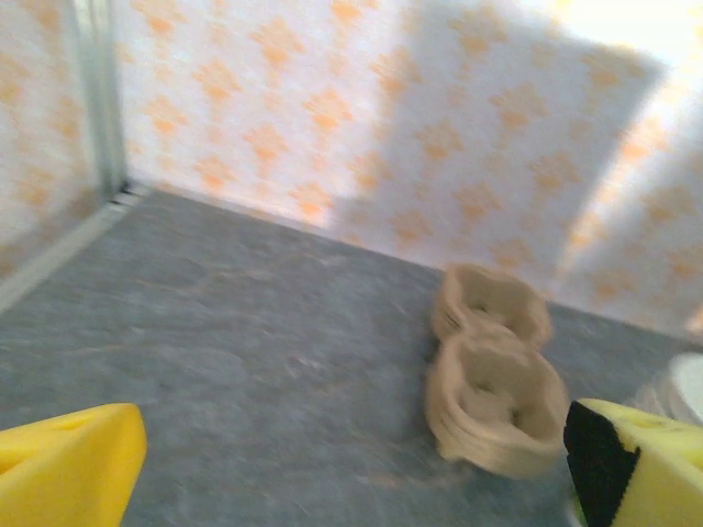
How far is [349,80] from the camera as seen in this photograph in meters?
0.507

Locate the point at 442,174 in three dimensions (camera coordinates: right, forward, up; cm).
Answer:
(12.2, 54.9, 11.5)

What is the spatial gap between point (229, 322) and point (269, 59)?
311 mm

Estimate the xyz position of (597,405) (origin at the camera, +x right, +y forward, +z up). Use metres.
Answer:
(0.050, 0.085, -0.028)

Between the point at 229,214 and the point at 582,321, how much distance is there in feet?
1.634

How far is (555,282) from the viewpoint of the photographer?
1.984 feet

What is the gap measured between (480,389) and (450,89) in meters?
0.329

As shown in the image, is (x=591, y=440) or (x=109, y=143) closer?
(x=591, y=440)

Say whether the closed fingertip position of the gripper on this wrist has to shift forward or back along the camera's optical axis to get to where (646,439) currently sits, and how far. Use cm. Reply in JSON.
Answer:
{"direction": "back", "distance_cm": 2.3}

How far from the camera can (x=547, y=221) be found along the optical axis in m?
0.557

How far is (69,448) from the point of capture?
0.073 metres

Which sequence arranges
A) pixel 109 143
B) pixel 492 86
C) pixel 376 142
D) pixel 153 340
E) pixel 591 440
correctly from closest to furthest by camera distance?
pixel 591 440, pixel 153 340, pixel 492 86, pixel 376 142, pixel 109 143

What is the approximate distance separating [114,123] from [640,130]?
653 millimetres

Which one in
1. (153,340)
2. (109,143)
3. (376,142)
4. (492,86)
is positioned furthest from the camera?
(109,143)

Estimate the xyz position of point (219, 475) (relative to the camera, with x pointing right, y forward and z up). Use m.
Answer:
(-0.096, 0.326, -0.161)

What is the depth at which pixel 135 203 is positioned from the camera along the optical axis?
57.7 cm

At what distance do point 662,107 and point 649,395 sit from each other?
0.338 meters

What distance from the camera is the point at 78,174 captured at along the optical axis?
1.886ft

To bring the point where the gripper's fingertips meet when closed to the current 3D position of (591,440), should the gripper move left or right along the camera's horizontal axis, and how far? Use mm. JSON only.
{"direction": "right", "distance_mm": 47}

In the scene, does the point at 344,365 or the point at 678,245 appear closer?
the point at 344,365

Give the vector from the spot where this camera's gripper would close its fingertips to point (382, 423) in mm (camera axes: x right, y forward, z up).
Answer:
(32, 296, -109)

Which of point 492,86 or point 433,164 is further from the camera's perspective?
point 433,164

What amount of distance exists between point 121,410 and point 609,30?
0.535m

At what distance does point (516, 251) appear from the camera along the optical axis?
0.590 meters

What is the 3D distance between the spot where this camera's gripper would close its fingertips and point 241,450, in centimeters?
28.9

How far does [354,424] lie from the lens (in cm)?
38.3

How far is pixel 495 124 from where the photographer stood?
50.3 centimetres
